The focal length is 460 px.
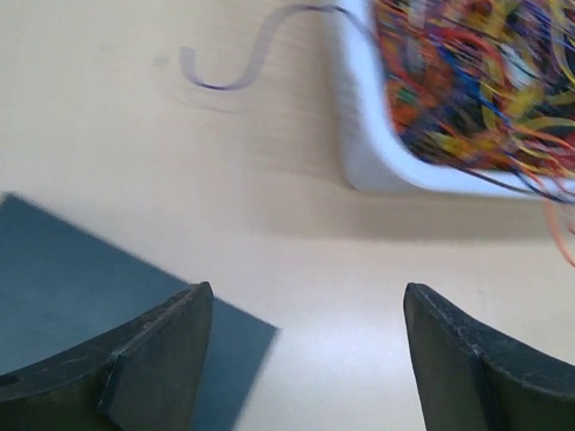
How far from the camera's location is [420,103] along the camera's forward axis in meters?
0.273

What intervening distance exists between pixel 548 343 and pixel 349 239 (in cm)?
19.4

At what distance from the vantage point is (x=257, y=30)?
0.354m

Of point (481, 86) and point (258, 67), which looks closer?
point (481, 86)

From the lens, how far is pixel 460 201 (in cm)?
36.9

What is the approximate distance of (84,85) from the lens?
29.6 centimetres

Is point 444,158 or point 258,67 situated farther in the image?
point 258,67

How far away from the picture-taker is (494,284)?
0.355 m

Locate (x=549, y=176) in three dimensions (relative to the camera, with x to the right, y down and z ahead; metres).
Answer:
(0.157, -0.024, 0.265)

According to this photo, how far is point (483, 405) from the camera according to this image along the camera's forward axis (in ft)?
0.240

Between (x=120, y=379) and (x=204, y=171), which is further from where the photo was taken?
(x=204, y=171)

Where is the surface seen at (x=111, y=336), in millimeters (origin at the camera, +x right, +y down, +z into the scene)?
(-38, 26, 102)

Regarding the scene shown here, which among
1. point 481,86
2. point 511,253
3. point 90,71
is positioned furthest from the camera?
point 511,253

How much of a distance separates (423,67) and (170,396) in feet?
0.773

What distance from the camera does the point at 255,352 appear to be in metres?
0.251

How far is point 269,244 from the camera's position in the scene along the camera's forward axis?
303 millimetres

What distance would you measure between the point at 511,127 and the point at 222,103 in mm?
191

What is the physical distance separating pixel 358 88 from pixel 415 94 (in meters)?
0.051

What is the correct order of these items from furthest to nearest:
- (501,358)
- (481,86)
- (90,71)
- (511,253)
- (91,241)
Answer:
(511,253) → (90,71) → (481,86) → (91,241) → (501,358)

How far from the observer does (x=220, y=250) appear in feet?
0.955

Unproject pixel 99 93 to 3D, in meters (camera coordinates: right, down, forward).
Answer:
(-0.115, -0.075, 0.298)

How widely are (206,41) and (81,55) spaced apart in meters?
0.082

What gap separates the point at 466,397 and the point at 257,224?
0.755 feet
